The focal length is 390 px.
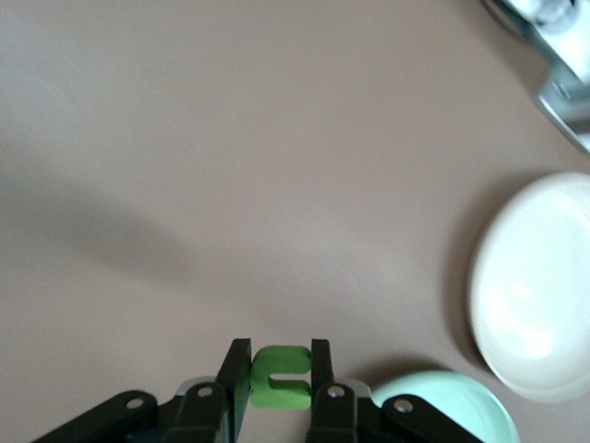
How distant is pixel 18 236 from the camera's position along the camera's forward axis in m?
0.243

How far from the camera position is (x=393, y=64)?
300 mm

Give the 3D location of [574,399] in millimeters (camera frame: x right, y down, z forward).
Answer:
(283, 180, 383)

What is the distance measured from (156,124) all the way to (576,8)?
0.373 m

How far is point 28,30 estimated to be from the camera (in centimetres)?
23.6

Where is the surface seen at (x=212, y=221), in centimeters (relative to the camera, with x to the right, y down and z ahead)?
(-5.7, 0.0, 27.3)

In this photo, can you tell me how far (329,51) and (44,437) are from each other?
0.894 ft

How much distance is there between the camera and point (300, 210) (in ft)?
0.949

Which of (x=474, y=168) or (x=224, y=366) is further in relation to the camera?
(x=474, y=168)

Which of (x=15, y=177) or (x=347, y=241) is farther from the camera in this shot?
(x=347, y=241)

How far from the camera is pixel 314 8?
280 millimetres

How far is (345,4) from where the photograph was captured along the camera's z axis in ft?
0.937

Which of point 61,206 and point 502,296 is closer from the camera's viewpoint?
point 61,206

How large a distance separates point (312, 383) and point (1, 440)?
0.797 ft

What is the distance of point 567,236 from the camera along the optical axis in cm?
35.6

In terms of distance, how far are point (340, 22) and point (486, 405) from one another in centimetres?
33.4

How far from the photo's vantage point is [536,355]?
36.0 centimetres
